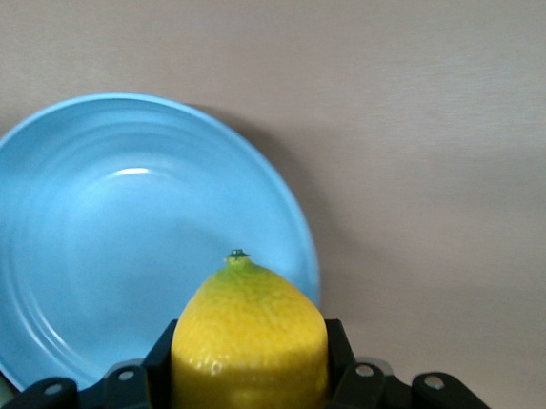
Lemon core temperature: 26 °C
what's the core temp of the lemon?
The lemon's core temperature is 26 °C.
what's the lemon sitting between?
the black gripper jaws
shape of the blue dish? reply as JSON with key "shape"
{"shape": "round"}
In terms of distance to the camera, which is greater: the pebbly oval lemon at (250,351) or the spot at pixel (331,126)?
The spot at pixel (331,126)
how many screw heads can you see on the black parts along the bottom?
There are four screw heads visible.
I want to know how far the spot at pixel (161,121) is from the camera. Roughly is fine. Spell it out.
Nineteen centimetres
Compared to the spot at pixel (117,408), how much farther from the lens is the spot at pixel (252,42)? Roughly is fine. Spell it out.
Ten centimetres
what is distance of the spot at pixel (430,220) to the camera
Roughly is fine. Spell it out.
Twenty centimetres
